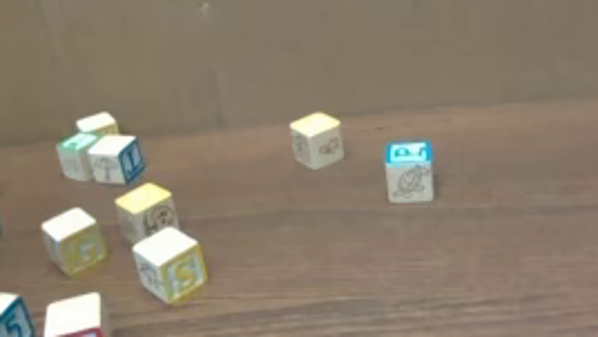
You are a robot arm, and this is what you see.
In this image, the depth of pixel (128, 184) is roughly 57cm.
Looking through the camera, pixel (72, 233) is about 46cm away.
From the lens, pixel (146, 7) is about 61cm away.
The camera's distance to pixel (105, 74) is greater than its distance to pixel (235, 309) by 23cm.
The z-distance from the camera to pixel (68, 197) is 57cm.
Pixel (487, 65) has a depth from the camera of 61cm.
